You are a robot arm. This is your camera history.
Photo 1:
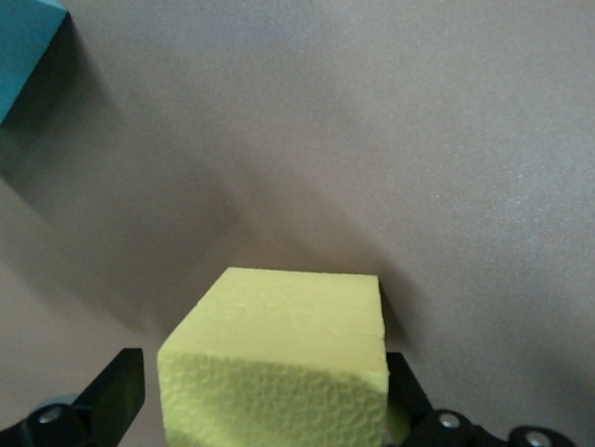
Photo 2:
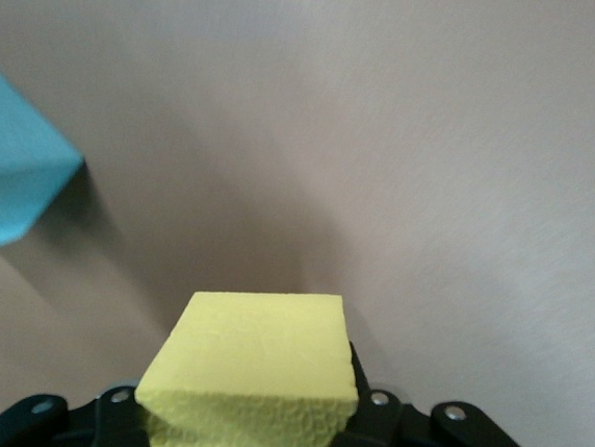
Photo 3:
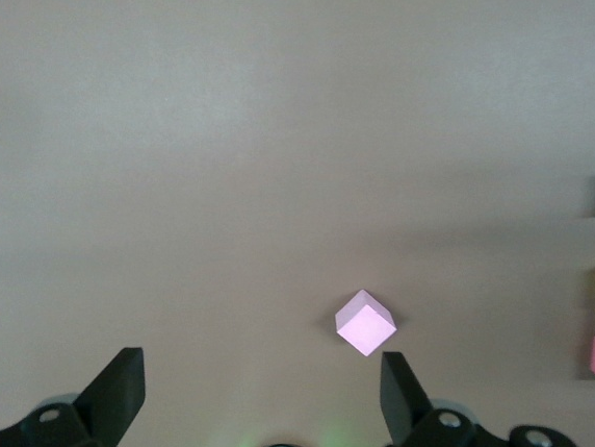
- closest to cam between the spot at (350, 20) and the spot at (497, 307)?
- The spot at (350, 20).
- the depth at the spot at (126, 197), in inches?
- 24.8 in.
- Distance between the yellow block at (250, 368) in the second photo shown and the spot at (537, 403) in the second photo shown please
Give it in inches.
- 6.2 in.
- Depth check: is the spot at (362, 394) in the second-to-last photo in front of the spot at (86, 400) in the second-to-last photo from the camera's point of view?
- Yes.
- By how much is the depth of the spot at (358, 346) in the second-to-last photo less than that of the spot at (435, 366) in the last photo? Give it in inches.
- 18.5 in.
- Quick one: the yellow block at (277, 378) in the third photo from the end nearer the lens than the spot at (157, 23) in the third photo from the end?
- Yes.
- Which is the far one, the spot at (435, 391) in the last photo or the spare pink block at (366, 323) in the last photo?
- The spot at (435, 391) in the last photo.
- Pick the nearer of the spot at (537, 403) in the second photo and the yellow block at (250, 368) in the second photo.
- The yellow block at (250, 368) in the second photo.
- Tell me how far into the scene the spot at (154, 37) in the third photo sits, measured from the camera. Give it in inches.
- 22.5 in.
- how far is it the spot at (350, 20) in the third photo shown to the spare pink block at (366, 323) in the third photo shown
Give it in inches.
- 16.8 in.
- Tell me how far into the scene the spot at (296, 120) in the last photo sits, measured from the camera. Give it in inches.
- 23.2 in.
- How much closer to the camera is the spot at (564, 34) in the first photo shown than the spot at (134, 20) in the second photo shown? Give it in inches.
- 1.9 in.
